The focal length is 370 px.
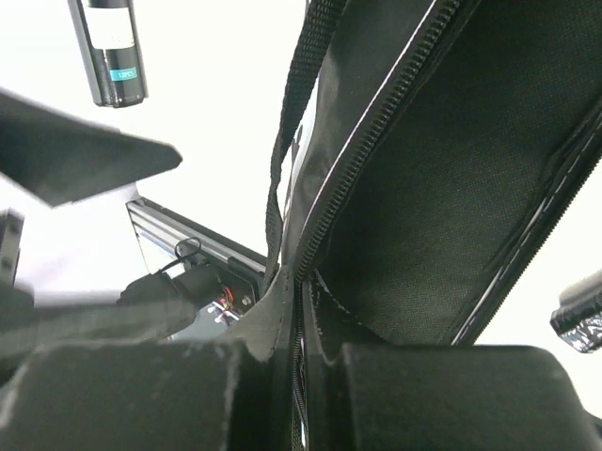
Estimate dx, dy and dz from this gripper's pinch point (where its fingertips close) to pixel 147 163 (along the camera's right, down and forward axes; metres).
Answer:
(-0.076, -0.051, 0.034)

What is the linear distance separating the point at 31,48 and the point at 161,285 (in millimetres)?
439

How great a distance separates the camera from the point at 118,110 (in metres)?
0.602

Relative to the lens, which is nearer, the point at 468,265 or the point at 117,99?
the point at 468,265

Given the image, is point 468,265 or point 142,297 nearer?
point 468,265

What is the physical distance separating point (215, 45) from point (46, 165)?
266mm

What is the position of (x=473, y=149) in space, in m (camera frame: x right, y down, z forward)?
(0.067, -0.031, 0.142)

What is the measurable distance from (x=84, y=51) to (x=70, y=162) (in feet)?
1.217

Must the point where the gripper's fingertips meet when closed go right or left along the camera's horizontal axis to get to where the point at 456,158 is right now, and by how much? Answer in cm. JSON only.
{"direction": "right", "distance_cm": 6.2}

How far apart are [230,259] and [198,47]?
0.909 ft

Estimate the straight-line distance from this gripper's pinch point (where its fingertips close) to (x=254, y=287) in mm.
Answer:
379

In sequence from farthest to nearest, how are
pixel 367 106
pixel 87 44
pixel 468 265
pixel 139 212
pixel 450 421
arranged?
1. pixel 139 212
2. pixel 87 44
3. pixel 468 265
4. pixel 367 106
5. pixel 450 421

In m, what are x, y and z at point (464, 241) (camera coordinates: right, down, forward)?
(0.067, 0.004, 0.152)

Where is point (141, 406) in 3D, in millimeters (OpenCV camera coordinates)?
(-13, 15, 30)

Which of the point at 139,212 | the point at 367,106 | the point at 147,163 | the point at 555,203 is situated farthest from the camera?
the point at 139,212

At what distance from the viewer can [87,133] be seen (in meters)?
0.163

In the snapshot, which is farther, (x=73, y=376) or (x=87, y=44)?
(x=87, y=44)

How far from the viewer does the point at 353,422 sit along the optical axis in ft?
0.099

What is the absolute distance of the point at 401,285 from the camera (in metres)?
0.160

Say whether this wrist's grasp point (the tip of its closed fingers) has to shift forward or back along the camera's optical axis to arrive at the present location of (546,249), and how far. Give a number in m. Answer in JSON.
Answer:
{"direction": "forward", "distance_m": 0.089}

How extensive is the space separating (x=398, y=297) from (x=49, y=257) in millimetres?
738

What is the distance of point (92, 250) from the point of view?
0.744 meters

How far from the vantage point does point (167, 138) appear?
529mm

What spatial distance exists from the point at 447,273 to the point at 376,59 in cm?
9.7

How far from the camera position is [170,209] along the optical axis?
2.061 ft

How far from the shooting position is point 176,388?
0.102ft

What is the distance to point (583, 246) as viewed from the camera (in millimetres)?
224
